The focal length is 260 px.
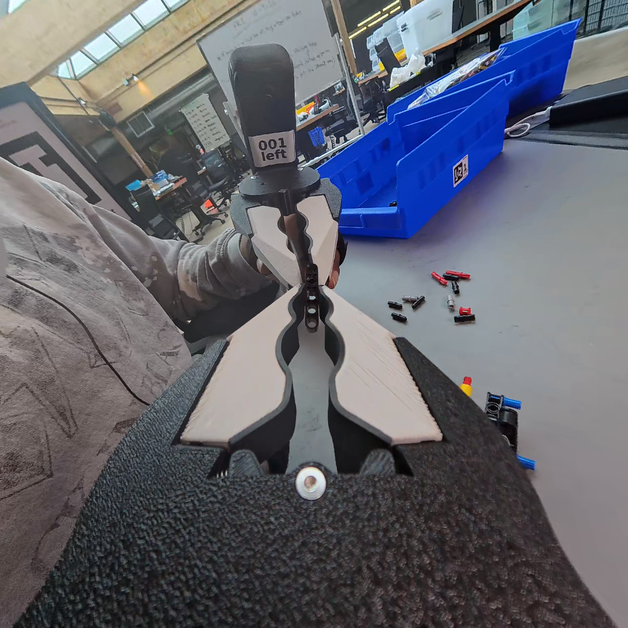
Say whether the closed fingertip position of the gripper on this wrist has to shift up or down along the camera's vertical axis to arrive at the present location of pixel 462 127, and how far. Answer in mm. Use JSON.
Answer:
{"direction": "up", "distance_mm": 230}

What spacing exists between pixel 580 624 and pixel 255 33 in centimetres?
269.8

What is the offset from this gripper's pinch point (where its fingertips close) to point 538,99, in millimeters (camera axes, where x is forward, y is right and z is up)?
(365, 440, 407)

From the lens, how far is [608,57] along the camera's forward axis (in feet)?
8.364

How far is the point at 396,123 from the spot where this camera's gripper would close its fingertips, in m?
0.561

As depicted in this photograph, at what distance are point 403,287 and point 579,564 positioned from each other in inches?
9.02

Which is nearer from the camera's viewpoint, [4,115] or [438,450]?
[438,450]

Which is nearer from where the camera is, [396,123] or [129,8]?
[396,123]

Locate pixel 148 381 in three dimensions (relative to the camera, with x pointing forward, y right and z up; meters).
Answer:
(0.255, -0.160, -0.065)

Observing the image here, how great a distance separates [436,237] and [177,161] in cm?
467.6

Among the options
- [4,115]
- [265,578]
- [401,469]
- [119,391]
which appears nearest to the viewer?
[265,578]

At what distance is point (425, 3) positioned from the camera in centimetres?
308.6

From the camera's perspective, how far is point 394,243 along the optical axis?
0.375 metres

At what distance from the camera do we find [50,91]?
469.1cm

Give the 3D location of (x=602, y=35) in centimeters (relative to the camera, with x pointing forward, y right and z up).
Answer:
(317.6, 347.5, 335.7)

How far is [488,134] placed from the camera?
0.394 metres

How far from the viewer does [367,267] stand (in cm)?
35.8

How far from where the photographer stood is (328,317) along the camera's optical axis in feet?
0.368

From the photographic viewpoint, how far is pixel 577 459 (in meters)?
0.138

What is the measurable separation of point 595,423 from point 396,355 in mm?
147

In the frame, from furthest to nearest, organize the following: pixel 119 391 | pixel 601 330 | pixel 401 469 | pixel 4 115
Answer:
pixel 4 115, pixel 119 391, pixel 601 330, pixel 401 469

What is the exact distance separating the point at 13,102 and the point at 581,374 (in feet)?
3.106

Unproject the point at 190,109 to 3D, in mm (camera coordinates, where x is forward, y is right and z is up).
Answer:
(1986, -928, 1542)

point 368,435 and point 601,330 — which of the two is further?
point 601,330

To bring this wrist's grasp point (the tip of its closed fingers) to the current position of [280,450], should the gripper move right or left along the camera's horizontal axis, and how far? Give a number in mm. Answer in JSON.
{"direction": "left", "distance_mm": 27}

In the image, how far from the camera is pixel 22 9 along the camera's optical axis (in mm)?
3530

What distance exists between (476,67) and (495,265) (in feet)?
1.853
